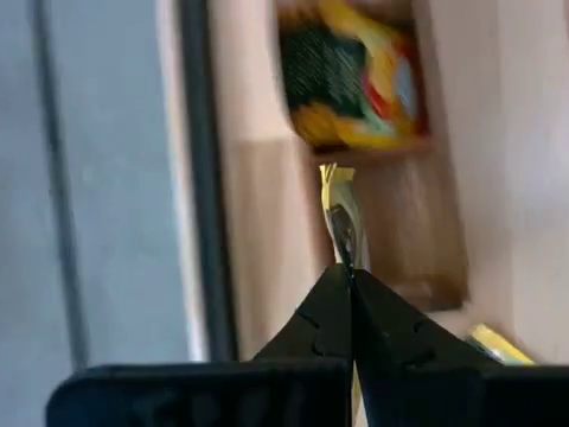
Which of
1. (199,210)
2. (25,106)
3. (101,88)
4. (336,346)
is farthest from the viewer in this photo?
(25,106)

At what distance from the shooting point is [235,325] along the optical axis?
28.4cm

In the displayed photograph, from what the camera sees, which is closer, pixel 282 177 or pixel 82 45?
pixel 282 177

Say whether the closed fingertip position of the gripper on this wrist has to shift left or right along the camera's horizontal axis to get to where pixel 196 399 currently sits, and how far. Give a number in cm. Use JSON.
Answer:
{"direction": "left", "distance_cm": 2.8}

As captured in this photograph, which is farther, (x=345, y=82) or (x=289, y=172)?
(x=289, y=172)

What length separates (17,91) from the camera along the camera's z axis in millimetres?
1531

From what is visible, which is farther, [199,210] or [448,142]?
[199,210]

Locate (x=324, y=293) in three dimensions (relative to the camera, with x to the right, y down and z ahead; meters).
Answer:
(0.009, 0.018, 0.086)

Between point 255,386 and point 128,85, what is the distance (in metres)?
1.477

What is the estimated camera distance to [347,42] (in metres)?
0.184

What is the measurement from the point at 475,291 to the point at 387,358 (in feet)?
0.620

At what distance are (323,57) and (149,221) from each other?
1.258 meters

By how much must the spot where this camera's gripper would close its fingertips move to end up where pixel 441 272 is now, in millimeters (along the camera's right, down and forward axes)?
(78, 16, 122)

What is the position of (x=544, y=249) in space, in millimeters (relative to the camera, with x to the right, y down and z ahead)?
(153, 21, 211)

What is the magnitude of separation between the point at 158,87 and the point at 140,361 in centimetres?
94.3

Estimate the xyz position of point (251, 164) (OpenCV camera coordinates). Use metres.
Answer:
(-0.022, -0.035, 0.274)

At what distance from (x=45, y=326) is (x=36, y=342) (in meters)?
0.084

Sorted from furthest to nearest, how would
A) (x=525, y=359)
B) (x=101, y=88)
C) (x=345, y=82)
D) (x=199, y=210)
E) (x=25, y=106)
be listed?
(x=25, y=106) > (x=101, y=88) > (x=199, y=210) > (x=525, y=359) > (x=345, y=82)

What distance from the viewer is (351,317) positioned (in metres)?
0.076

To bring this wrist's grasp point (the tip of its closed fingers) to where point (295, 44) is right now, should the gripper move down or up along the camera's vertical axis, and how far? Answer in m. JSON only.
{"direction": "up", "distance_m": 0.097}

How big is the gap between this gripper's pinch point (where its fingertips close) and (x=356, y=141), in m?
0.102

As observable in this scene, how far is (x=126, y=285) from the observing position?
4.572ft

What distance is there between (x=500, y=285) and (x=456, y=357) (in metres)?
0.194

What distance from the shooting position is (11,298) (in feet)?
5.238

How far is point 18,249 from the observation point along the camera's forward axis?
61.83 inches

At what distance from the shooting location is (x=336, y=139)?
0.187 m

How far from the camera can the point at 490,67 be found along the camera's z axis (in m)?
0.216
